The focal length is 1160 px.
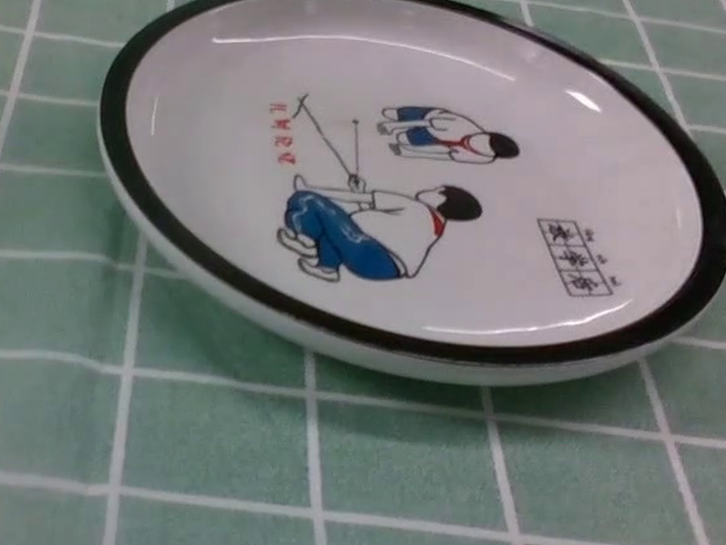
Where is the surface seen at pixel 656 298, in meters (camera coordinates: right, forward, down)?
(0.083, 0.341, 0.008)

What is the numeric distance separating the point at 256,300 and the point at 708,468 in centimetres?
12.8

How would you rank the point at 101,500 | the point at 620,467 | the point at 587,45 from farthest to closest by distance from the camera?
the point at 587,45, the point at 620,467, the point at 101,500

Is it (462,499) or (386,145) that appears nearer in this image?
(462,499)

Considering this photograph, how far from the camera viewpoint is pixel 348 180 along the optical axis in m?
0.367

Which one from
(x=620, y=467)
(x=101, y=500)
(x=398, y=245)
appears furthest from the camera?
(x=398, y=245)

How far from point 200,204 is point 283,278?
0.118ft

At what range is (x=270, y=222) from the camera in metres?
0.342

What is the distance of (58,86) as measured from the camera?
38.2 centimetres

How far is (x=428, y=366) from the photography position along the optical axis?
290 mm

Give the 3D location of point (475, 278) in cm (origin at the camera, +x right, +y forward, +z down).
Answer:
(3.3, 34.3, 0.2)

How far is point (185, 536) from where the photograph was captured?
0.257 m

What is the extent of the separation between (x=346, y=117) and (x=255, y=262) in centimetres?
8.7

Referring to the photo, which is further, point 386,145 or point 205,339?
point 386,145

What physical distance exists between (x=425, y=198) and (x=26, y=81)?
0.451 feet

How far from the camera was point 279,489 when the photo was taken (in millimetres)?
274

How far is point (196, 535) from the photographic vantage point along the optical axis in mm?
259

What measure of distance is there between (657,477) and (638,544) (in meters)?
0.025

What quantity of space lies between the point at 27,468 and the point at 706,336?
20.5 cm

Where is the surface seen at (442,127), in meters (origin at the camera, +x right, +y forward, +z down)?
(0.027, 0.400, -0.049)

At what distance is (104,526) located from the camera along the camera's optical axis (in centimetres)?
25.5

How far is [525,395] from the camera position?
1.047 feet

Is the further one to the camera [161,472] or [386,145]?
[386,145]
